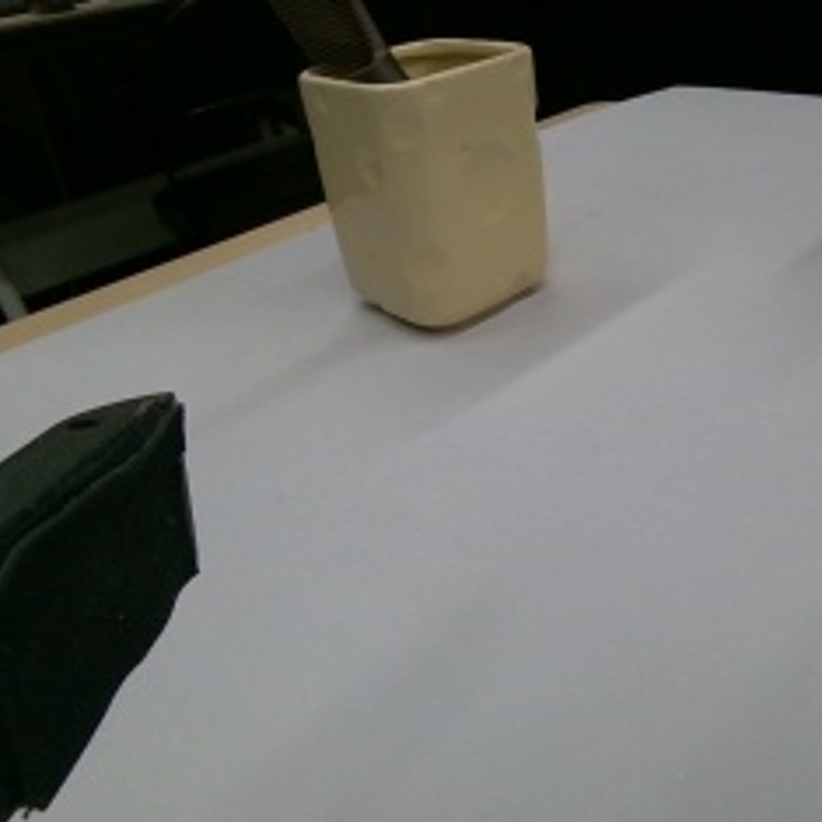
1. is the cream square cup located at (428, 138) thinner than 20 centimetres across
yes
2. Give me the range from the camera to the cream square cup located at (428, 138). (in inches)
11.8 inches
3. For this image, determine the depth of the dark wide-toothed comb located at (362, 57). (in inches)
12.3 inches
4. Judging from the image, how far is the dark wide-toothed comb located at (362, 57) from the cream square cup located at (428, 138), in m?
0.050 metres
